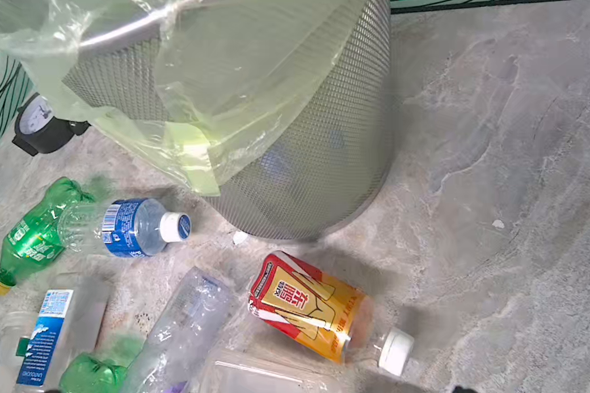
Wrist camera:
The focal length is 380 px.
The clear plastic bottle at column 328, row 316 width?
Just about 0.06 meters.
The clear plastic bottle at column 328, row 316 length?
Looks like 0.13 meters.
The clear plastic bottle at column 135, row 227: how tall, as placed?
It stands 0.06 meters high.
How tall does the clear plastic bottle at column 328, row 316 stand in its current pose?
I'd say 0.06 meters.
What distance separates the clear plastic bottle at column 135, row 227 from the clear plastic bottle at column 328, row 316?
~0.22 meters
